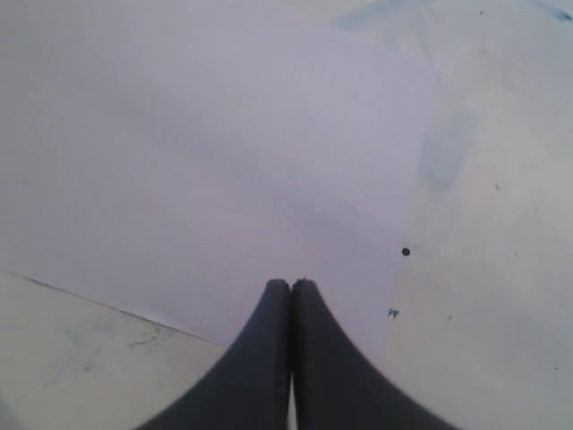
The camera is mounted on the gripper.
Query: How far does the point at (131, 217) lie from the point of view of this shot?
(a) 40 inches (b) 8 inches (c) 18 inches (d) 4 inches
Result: b
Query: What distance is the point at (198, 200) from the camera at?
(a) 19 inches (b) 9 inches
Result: b
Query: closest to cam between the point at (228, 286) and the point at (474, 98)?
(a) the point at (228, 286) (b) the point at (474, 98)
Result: a
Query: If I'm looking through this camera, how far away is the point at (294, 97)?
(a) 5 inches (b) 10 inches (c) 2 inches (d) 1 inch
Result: b
